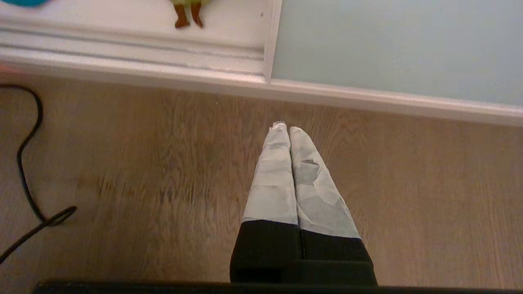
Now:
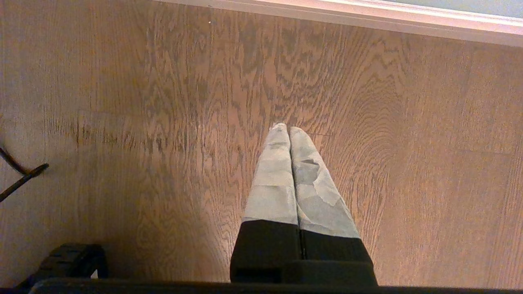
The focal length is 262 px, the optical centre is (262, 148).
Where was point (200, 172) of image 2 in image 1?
[203, 220]
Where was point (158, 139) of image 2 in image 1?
[169, 192]
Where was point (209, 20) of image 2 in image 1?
[216, 102]
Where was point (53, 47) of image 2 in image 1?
[95, 121]
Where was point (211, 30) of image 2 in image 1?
[217, 108]
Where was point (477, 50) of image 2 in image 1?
[417, 120]
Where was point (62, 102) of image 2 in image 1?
[93, 162]
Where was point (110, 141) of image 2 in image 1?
[128, 193]
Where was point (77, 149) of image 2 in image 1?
[98, 201]
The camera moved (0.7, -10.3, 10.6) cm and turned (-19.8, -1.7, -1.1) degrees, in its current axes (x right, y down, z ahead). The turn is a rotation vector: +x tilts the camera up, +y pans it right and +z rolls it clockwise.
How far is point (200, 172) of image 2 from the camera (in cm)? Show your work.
Match in image 1: (203, 220)
Lens distortion: small
Without the rotation = (203, 220) rotated by (19.8, 1.7, 1.1) degrees = (212, 127)
Shift in y = 127 - 172 = -45 px
Pixels from centre = 127 - 148 = -21 px
Depth = (focal length · move down - pixels from centre · move ahead) / shift = (262 · (-10.3) - (-21) · 10.6) / (-45) = (-2698.6 - (-222.6)) / (-45) = -2476 / (-45) = 55.0 cm
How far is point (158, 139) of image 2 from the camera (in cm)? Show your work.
Match in image 1: (169, 192)
Lens distortion: small
Without the rotation = (169, 192) rotated by (19.8, 1.7, 1.1) degrees = (177, 99)
Shift in y = 99 - 139 = -40 px
Pixels from centre = 99 - 148 = -49 px
Depth = (focal length · move down - pixels from centre · move ahead) / shift = (262 · (-10.3) - (-49) · 10.6) / (-40) = (-2698.6 - (-519.4)) / (-40) = -2179.2 / (-40) = 54.5 cm
